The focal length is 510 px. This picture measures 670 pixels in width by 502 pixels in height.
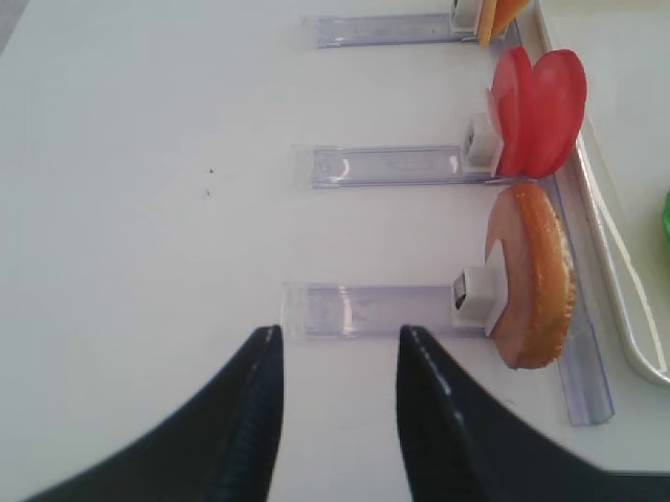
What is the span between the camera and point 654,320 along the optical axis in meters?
0.309

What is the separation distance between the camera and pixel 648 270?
1.068ft

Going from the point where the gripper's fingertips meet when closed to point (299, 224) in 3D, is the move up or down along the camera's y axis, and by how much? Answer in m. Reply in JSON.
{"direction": "up", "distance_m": 0.030}

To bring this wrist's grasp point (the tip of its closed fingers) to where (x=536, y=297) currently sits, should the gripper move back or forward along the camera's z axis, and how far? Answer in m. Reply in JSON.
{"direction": "forward", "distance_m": 0.107}

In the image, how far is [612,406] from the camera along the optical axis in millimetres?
288

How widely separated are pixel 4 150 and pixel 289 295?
0.869 ft

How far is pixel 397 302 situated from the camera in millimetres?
324

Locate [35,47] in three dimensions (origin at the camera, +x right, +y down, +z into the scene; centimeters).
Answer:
(-27.3, -16.4, 46.9)

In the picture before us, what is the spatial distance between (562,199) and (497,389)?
14.2 centimetres

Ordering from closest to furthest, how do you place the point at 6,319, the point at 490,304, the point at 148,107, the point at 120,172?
the point at 490,304 < the point at 6,319 < the point at 120,172 < the point at 148,107

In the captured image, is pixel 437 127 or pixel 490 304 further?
pixel 437 127

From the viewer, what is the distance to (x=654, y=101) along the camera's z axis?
1.286 feet

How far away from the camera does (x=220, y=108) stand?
0.419 meters

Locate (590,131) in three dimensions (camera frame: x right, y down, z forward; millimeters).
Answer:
(189, -72, 383)

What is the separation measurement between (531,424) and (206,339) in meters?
0.196

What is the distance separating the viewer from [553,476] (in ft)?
0.206

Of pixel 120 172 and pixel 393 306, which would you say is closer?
pixel 393 306

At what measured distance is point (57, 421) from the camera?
0.982 feet

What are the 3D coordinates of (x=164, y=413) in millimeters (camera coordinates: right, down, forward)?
(-99, 107, 298)

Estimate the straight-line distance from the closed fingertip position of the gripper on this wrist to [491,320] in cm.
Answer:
18.7

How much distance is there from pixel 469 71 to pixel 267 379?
15.01 inches

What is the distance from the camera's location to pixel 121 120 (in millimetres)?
417

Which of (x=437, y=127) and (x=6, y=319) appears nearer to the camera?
(x=6, y=319)

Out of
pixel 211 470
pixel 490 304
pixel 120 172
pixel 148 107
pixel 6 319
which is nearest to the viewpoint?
pixel 211 470

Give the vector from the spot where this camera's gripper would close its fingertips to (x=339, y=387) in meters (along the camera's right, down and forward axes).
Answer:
(0.001, 0.065, 0.179)

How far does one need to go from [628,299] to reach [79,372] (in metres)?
0.338

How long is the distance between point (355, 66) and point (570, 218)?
8.30 inches
